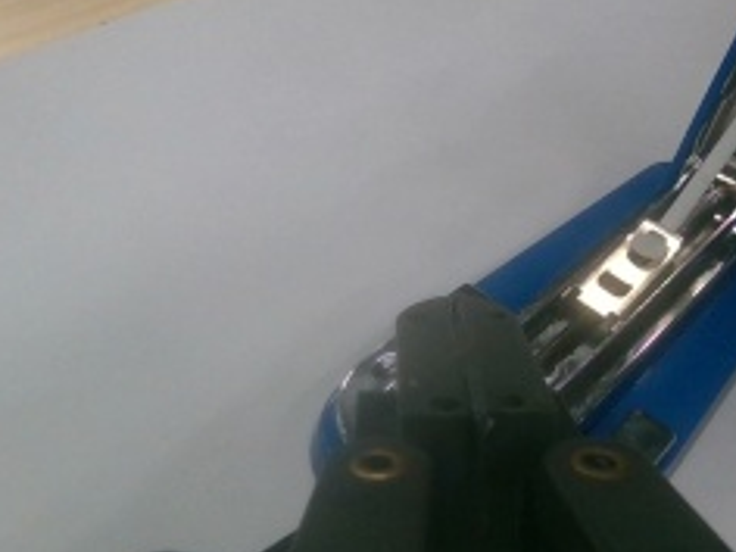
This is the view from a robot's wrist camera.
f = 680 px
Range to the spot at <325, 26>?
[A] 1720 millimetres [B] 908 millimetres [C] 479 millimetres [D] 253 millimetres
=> [D] 253 millimetres
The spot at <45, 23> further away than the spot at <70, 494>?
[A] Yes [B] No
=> [A] Yes
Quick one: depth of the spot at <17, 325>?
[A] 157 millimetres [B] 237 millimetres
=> [A] 157 millimetres
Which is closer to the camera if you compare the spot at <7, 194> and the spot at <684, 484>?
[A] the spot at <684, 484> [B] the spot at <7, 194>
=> [A] the spot at <684, 484>
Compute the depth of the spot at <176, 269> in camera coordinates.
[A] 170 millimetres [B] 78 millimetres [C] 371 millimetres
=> [A] 170 millimetres
